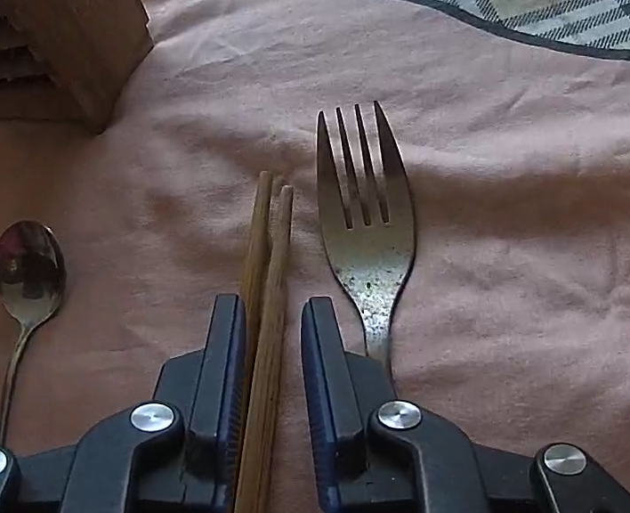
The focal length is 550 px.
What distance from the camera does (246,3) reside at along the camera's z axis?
22.7 centimetres

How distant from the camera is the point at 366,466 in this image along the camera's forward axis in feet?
0.26

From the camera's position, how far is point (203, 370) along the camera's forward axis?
9.5 cm

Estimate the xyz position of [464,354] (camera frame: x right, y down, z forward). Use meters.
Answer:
(0.037, 0.025, 0.133)

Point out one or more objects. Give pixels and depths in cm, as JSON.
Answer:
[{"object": "spoon", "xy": [29, 267], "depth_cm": 17.6}, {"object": "fork", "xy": [367, 218], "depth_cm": 15.9}]

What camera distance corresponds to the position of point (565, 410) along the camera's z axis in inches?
4.72

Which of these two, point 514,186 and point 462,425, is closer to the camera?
point 462,425

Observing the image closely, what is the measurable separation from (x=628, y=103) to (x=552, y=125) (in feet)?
0.09

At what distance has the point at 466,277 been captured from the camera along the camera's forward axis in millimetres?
143

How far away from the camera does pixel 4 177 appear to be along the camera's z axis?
215 mm

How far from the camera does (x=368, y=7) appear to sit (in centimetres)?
20.5

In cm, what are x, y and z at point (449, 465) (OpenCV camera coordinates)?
(1.9, 3.0, 7.3)

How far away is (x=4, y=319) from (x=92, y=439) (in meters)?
0.13

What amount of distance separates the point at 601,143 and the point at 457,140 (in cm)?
4.6

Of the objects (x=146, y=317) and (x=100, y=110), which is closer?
(x=146, y=317)

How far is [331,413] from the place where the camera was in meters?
0.09

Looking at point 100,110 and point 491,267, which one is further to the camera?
point 100,110

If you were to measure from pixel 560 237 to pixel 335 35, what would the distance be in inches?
4.68
